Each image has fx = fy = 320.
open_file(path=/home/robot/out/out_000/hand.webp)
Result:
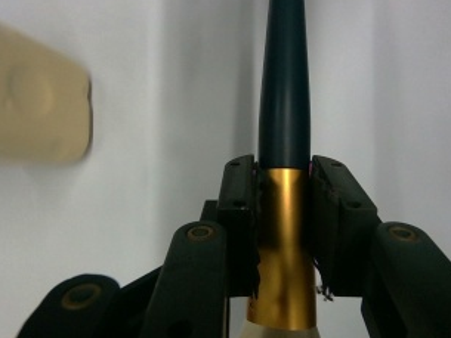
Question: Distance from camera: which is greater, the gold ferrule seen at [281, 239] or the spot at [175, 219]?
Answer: The spot at [175, 219]

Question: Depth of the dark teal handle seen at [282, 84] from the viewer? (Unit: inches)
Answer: 3.4 in

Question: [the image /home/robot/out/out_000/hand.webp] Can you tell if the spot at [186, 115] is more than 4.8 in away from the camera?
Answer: Yes

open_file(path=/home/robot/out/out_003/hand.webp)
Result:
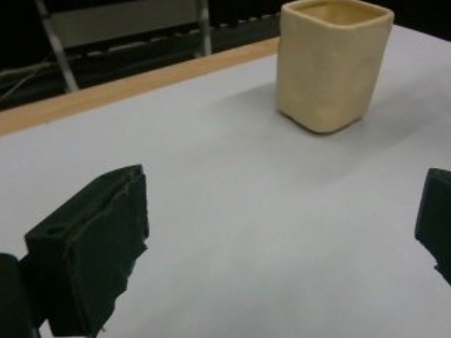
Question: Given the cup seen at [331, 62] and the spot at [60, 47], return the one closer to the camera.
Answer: The cup seen at [331, 62]

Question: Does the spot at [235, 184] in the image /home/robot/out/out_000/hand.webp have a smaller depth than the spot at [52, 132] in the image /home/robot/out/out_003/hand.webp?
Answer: Yes

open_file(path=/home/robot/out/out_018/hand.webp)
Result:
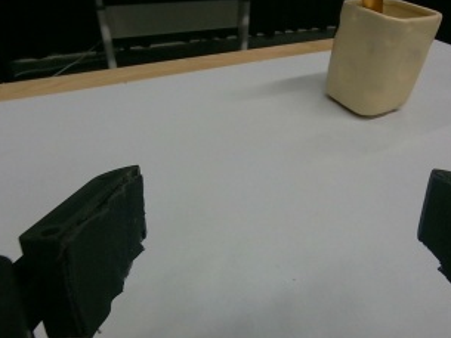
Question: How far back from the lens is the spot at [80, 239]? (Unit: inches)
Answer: 2.7 in

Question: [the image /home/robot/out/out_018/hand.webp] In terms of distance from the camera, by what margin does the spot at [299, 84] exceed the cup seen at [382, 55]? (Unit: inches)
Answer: 4.6 in

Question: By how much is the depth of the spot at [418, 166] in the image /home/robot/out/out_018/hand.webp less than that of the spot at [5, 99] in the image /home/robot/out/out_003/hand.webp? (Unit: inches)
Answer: 55.0 in

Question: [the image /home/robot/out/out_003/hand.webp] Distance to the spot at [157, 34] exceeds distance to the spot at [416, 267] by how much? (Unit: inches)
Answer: 76.9 in

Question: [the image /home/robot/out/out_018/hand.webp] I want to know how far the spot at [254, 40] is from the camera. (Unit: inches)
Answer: 96.4 in

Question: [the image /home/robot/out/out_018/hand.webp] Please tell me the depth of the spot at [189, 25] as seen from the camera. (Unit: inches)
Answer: 68.8 in

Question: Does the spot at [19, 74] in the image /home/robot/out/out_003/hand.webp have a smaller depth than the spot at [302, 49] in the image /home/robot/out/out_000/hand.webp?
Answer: No

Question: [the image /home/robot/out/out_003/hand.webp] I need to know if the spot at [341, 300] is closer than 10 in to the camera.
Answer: Yes

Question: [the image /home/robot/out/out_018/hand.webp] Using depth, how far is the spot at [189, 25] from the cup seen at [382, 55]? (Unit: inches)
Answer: 63.5 in

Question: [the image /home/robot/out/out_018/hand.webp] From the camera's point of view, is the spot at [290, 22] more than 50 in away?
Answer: Yes

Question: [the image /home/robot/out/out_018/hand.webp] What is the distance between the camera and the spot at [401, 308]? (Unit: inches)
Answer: 7.4 in

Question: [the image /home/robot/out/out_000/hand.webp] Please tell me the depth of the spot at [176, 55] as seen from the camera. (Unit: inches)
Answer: 10.0 in

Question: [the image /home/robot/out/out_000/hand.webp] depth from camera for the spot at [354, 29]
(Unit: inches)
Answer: 8.6 in

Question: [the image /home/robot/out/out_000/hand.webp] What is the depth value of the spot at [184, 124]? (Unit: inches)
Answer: 9.9 in

